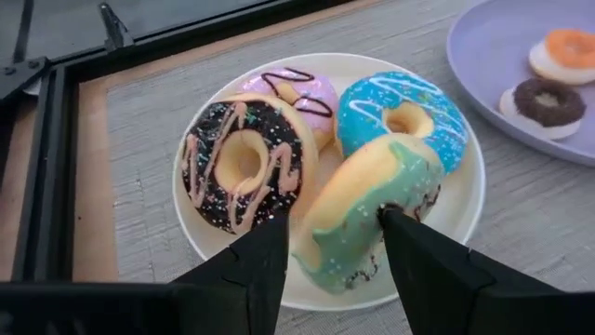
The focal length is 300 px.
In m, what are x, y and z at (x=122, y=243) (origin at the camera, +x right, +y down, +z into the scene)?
(-0.112, 0.046, 0.189)

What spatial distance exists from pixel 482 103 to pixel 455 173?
5.7 cm

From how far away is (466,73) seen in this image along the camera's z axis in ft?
0.778

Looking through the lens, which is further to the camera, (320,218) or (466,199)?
(466,199)

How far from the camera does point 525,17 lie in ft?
0.904

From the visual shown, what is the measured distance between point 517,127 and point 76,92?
0.352 metres

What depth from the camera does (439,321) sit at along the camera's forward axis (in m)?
0.067

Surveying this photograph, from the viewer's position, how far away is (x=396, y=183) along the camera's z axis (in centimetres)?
10.7

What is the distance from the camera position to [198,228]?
166mm

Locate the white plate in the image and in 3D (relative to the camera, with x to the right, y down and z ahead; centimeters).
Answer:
[465, 199], at (9.5, 1.7, 17.3)

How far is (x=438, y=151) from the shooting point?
0.573 feet

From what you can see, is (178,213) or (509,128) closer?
(178,213)

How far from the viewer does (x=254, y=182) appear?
0.520ft

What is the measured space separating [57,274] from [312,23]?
0.290m

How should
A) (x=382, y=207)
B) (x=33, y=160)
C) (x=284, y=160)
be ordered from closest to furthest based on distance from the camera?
1. (x=382, y=207)
2. (x=284, y=160)
3. (x=33, y=160)

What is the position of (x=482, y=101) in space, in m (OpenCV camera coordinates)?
(0.123, -0.047, 0.202)

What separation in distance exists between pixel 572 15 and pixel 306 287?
0.338 meters

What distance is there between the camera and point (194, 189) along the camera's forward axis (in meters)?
0.165
